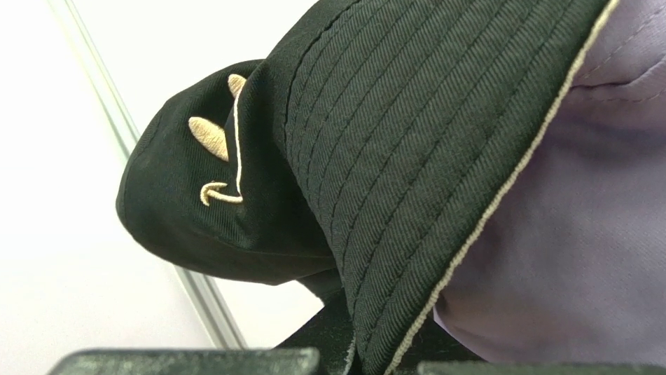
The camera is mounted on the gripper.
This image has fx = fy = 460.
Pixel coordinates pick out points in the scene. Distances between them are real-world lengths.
A straight line from point (523, 347) to point (656, 352) would be 1.3 inches long.
The estimated depth of point (101, 123) from the camera is 26.2 inches.
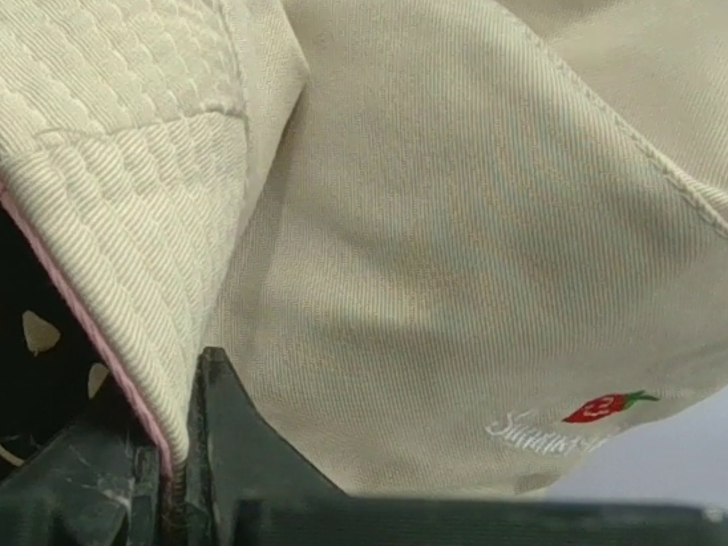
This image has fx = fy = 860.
A straight line from point (452, 146) to point (538, 134) would be 0.5 inches long.
The estimated depth of point (704, 24) from the camera is 6.9 inches.
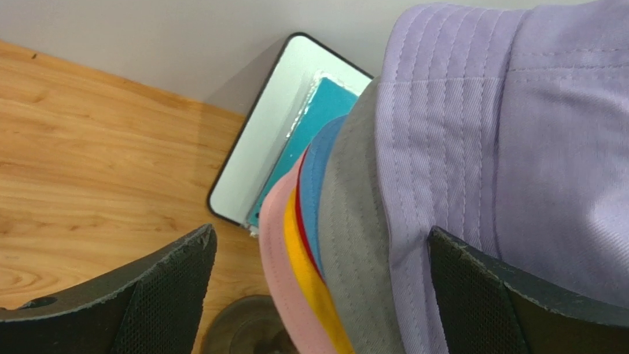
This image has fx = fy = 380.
A straight line from point (23, 158) to point (109, 335) would be 20.3 inches long.
The estimated depth of point (262, 128) from the camera is 21.6 inches.
